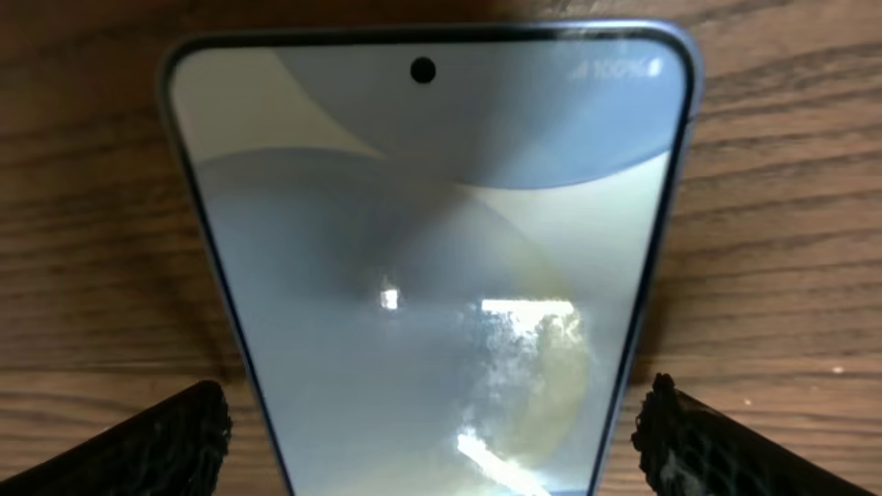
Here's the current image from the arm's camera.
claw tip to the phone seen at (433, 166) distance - 5 centimeters
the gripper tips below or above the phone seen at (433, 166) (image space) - below
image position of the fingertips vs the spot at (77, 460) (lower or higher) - higher
